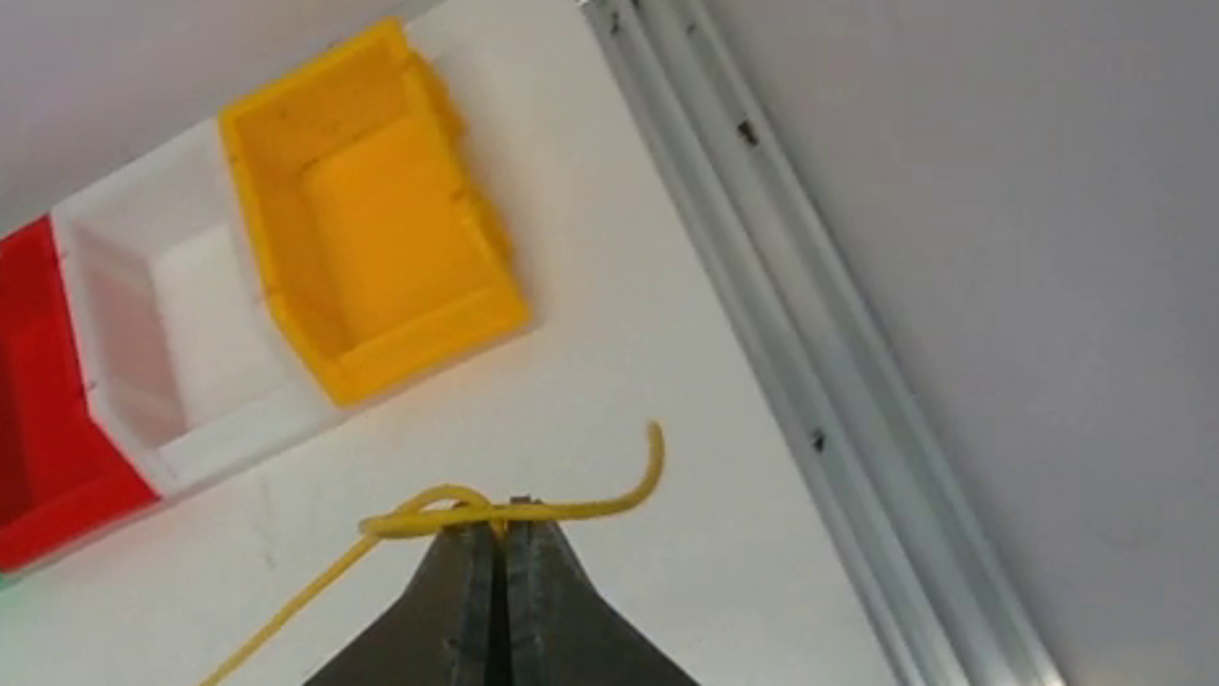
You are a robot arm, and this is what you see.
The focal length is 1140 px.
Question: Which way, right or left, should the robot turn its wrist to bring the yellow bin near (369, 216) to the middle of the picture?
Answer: left

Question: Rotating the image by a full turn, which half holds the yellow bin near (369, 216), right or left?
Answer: left

